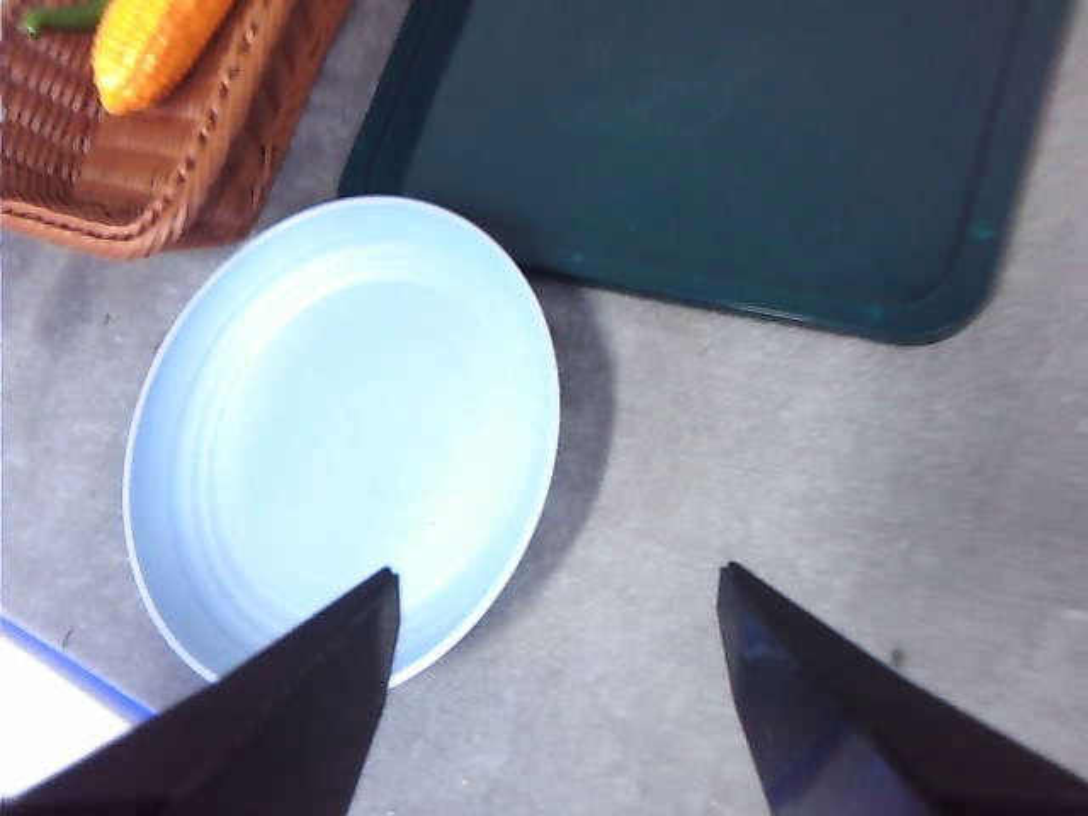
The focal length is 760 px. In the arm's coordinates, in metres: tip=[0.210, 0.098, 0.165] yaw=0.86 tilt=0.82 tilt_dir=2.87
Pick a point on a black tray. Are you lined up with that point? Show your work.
Black tray: at (731, 153)
Going straight down, the gripper lands at: (738, 640)
Gap right in the picture ~ 0.013 m
Gap up in the picture ~ 0.172 m
Picture right, in the arm's axes = (cos(yaw), sin(yaw)) = (cos(0.86), sin(0.86)) = (0.652, 0.758)
Picture up, in the arm's axes = (-sin(yaw), cos(yaw)) = (-0.758, 0.652)
Move = gap right * picture right + gap up * picture up = 0.013 * (0.652, 0.758) + 0.172 * (-0.758, 0.652) = (-0.122, 0.122) m
Goal = tip + move = (0.210, 0.098) + (-0.122, 0.122) = (0.088, 0.220) m
Distance to move = sqrt((-0.122)**2 + 0.122**2) = 0.173 m
Lined up (within 0.02 m)? 0.173 >= 0.02, so no
